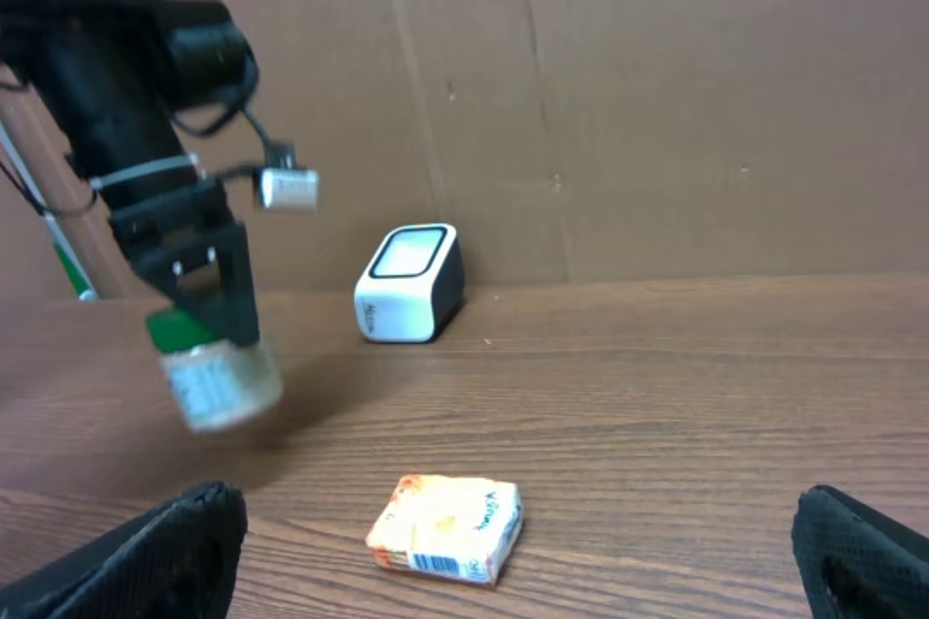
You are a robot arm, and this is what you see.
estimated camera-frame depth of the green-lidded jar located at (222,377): 14.3 in
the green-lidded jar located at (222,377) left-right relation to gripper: Left
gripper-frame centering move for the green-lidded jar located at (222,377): 8.0 in left and 4.8 in down
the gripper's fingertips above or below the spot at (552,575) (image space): Above
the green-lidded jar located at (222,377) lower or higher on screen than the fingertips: Higher
